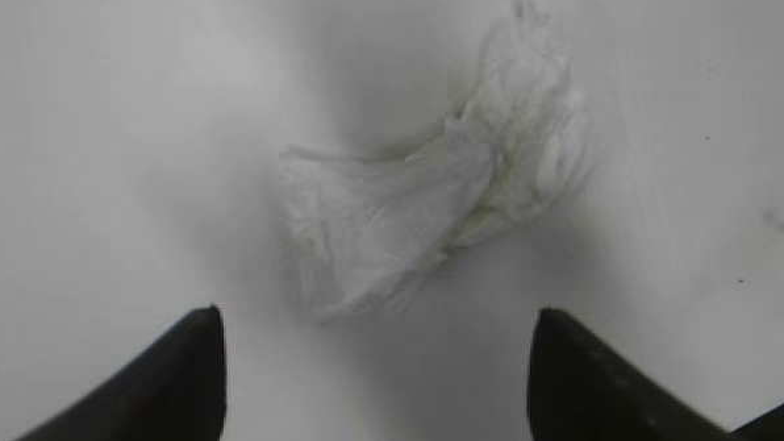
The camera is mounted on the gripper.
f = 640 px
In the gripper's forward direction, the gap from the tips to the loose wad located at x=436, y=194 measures 88 millimeters.
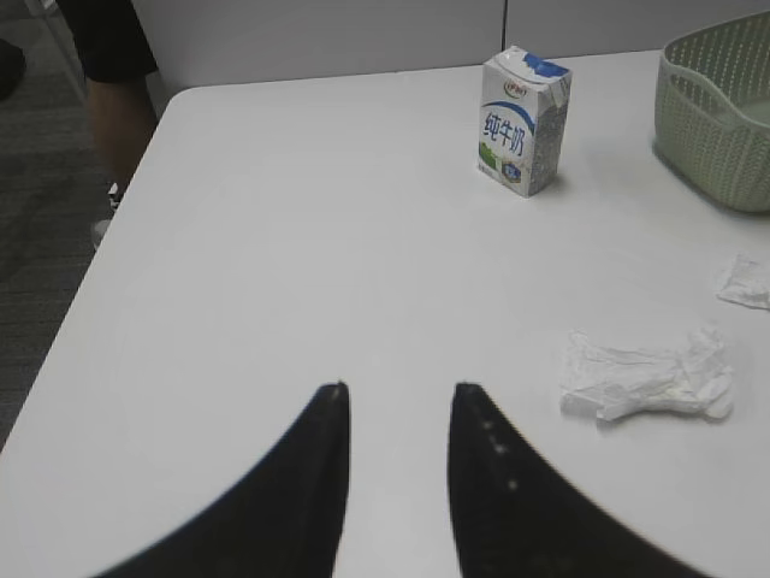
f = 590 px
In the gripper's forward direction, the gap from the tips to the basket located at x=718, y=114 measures 358 millimeters.
